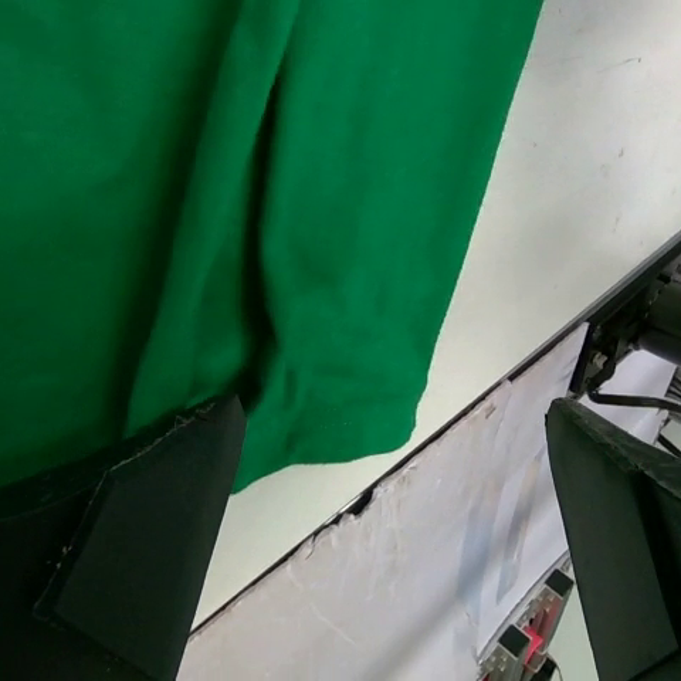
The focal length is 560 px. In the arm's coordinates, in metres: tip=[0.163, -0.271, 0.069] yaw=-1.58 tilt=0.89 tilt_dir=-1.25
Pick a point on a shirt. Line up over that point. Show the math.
Shirt: pixel (182, 183)
Where the gripper would land: (293, 348)
Error right in the image ≈ -0.021 m
Error up in the image ≈ 0.057 m
Image right, in the arm's axes = (cos(yaw), sin(yaw)) = (cos(-1.58), sin(-1.58)) = (-0.009, -1.000)
Image up, in the arm's axes = (-sin(yaw), cos(yaw)) = (1.000, -0.009)
Move = error right · image right + error up · image up = -0.021 · (-0.009, -1.000) + 0.057 · (1.000, -0.009) = (0.057, 0.020) m
New position = tip + move = (0.163, -0.271) + (0.057, 0.020) = (0.220, -0.251) m
Distance to move = √(0.057² + 0.020²) = 0.060 m
Lined up already (within 0.02 m)? 0.060 ≥ 0.02, so no
